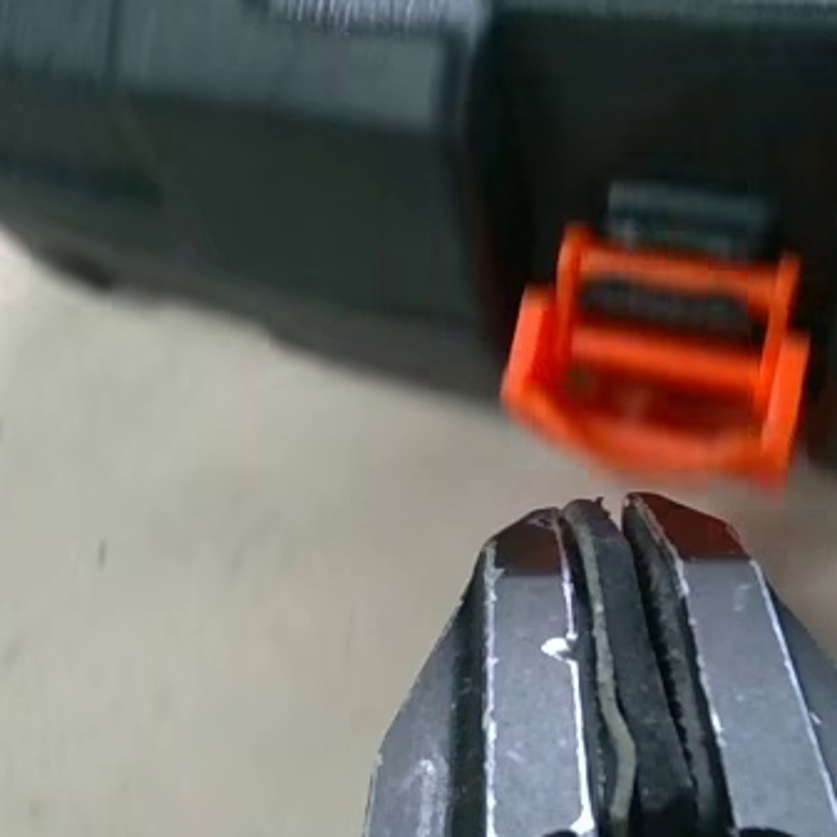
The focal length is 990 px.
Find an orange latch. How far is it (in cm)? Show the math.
Location: (659, 351)
Endpoints: (516, 335), (803, 377)
Apparent size = √((803 - 516)² + (377 - 335)²) = 290 px
Physical size ≈ 2.7 cm
Distance = focal length · physical size / apparent size = 990 · 2.7 / 290 = 9.2 cm
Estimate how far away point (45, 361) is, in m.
0.152
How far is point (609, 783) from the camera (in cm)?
6.0
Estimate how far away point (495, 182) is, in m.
0.093
